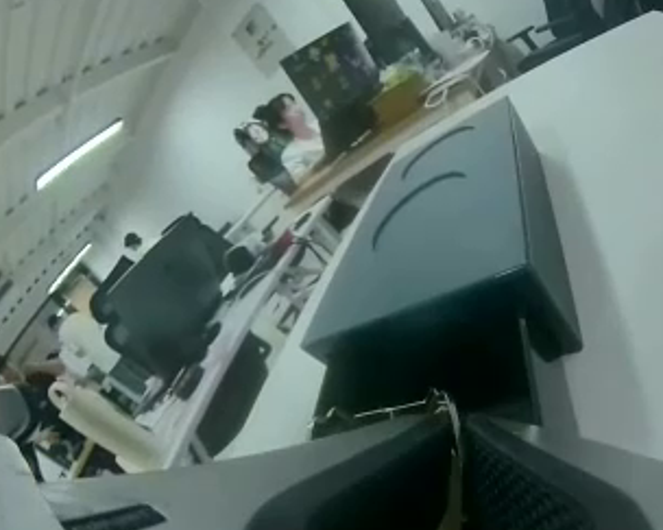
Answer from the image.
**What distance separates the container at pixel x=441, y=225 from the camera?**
Approximately 0.190 m.

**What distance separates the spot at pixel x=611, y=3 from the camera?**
Approximately 0.901 m.

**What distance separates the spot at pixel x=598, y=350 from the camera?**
Approximately 0.124 m.

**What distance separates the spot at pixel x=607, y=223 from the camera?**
Approximately 0.166 m.

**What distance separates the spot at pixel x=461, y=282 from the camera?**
Approximately 0.137 m.

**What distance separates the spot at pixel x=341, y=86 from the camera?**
Approximately 1.279 m.

